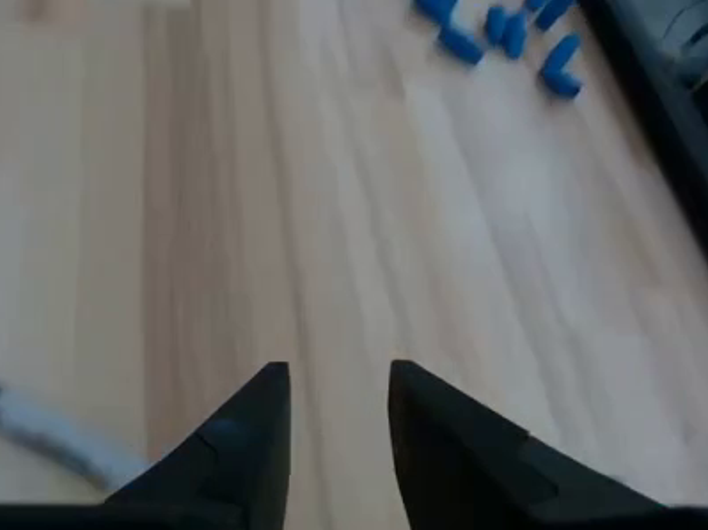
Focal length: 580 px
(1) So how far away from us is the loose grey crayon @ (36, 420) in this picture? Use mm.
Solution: 135 mm
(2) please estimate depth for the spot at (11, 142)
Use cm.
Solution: 16.9 cm
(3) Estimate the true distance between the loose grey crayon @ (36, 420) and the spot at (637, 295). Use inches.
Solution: 9.8 in
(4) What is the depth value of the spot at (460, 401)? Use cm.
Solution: 8.7 cm
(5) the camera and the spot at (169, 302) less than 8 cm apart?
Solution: no
